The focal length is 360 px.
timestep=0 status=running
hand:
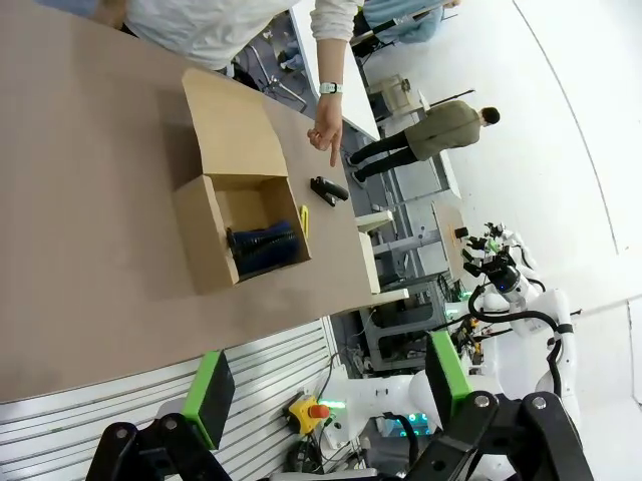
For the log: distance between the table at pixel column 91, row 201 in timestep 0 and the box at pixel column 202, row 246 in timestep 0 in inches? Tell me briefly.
roughly 7.6 inches
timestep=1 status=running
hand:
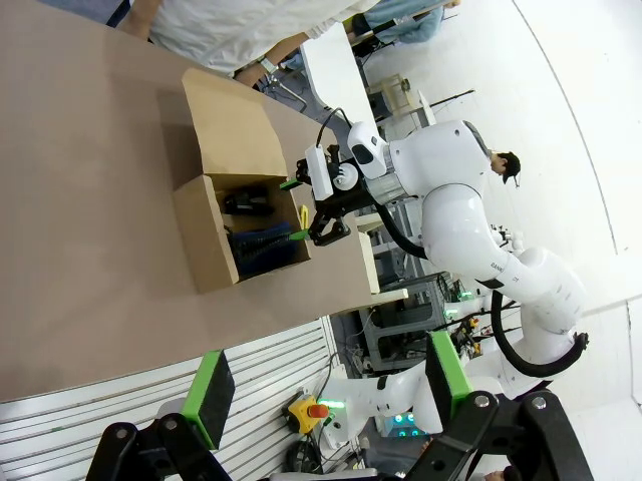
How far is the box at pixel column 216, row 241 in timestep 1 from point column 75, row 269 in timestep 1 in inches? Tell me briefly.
~8.7 inches
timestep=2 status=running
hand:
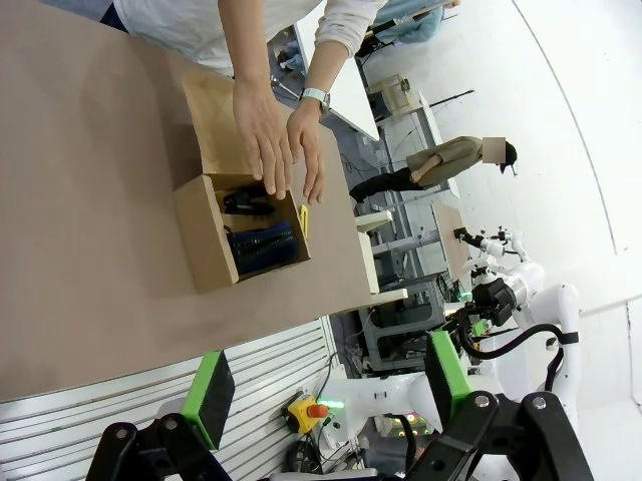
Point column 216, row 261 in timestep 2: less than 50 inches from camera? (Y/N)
Y.
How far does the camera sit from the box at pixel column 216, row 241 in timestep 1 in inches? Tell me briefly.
About 21.7 inches.
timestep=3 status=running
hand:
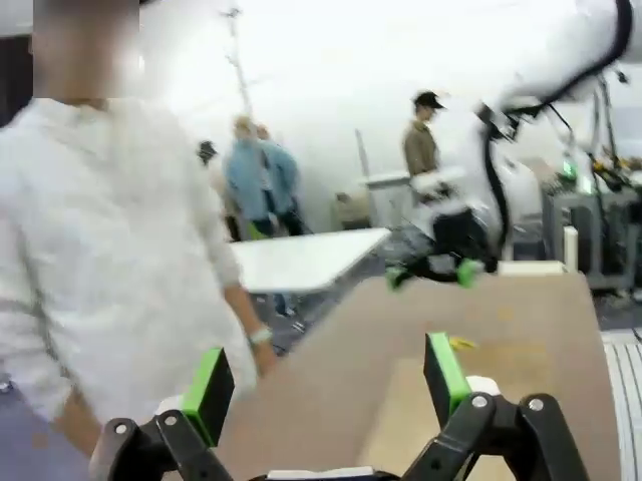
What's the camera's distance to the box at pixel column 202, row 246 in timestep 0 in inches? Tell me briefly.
Estimated at 22.4 inches.
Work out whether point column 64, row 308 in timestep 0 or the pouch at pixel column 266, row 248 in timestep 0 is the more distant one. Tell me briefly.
The pouch at pixel column 266, row 248 in timestep 0, I'd say.
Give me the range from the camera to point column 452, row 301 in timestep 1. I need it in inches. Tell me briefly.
104.7 inches or so.
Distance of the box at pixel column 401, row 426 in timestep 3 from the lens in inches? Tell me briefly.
The box at pixel column 401, row 426 in timestep 3 sits about 16.5 inches away.
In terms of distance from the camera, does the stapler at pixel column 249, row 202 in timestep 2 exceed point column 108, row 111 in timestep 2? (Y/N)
Y.
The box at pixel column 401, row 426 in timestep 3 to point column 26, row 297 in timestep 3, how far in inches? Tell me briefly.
Looks like 19.8 inches.
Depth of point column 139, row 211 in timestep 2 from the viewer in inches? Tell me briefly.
It's 20.3 inches away.
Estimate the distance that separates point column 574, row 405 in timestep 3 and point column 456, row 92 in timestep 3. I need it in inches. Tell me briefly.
152.5 inches
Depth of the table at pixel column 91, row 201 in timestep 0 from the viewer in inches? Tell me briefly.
Looks like 17.5 inches.
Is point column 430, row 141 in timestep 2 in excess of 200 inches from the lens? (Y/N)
N.
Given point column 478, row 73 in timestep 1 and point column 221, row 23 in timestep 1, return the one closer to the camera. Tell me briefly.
Point column 221, row 23 in timestep 1 is closest.
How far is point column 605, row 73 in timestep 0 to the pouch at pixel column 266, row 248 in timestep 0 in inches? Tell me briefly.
Estimated: 186.5 inches.
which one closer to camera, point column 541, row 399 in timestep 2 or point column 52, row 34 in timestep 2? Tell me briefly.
Point column 541, row 399 in timestep 2 is nearer.
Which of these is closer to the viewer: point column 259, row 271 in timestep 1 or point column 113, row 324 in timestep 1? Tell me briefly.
Point column 113, row 324 in timestep 1, I think.
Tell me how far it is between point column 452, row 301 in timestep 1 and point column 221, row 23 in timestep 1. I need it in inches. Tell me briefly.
The distance is about 98.7 inches.
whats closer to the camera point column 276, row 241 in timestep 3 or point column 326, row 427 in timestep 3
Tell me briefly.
Closer: point column 326, row 427 in timestep 3
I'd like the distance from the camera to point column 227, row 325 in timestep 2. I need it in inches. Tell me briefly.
Approximately 24.4 inches.
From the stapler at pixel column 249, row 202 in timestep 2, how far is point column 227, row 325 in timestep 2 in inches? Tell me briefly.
The distance is about 10.2 inches.
